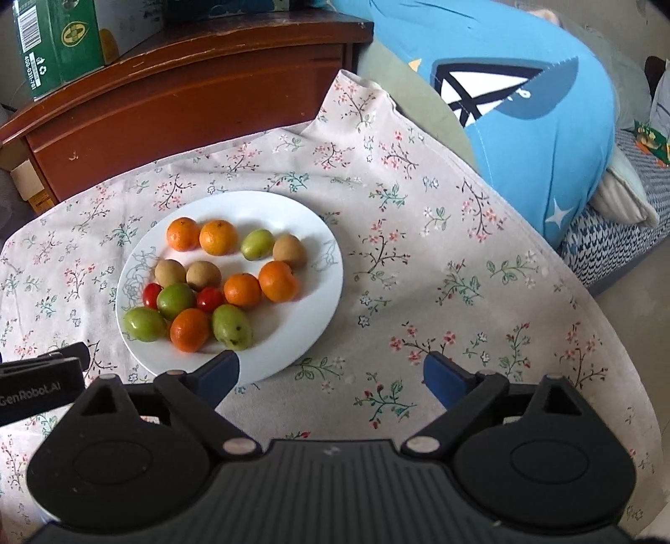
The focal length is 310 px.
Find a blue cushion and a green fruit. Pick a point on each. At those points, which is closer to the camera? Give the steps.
Blue cushion: pixel (524, 105), depth ≈ 15.8 cm
Green fruit: pixel (231, 327), depth ≈ 20.9 cm
Compare the depths: 15.8 < 20.9
Closer to the camera: blue cushion
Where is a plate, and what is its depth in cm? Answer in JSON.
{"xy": [310, 310], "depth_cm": 23.8}
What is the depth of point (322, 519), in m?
0.04
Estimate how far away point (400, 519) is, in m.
0.04
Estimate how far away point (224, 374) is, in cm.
11.2
